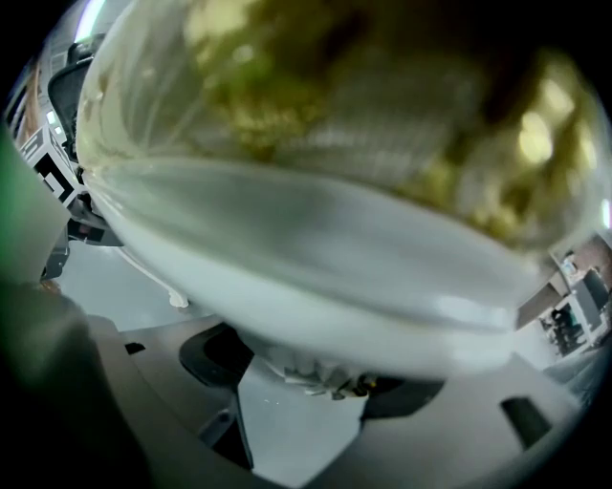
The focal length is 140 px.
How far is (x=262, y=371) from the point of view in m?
0.266

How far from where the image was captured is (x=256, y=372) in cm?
26.1
